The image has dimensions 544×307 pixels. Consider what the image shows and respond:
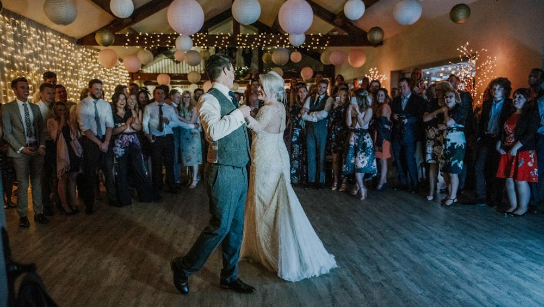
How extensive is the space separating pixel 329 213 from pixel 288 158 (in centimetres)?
169

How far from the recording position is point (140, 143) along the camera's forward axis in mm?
5031

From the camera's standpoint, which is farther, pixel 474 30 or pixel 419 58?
pixel 419 58

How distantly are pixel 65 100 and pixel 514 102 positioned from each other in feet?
17.9

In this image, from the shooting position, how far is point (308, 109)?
5.71 m

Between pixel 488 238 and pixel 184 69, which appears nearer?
pixel 488 238

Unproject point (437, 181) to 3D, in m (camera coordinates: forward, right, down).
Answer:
(5.41, 2.37, 0.41)

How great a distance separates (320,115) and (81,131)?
3167 mm

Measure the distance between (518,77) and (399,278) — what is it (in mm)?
4875

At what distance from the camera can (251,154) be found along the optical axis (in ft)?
9.87

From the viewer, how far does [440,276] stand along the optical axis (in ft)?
9.00

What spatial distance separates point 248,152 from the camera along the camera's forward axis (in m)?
2.39

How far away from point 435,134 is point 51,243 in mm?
4583

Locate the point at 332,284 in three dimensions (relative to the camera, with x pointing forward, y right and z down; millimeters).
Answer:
(2637, 423, 914)

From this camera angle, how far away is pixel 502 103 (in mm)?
4457

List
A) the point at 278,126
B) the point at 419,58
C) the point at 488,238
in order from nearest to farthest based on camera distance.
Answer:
the point at 278,126, the point at 488,238, the point at 419,58

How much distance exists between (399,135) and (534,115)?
5.67 feet

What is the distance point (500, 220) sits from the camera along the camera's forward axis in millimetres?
4109

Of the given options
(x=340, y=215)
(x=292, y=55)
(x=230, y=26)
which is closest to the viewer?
(x=340, y=215)

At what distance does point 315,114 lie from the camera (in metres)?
5.54

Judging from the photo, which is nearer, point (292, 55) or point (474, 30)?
point (474, 30)

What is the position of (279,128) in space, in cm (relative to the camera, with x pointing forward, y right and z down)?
(294, 6, -19)

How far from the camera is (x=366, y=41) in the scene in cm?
1057
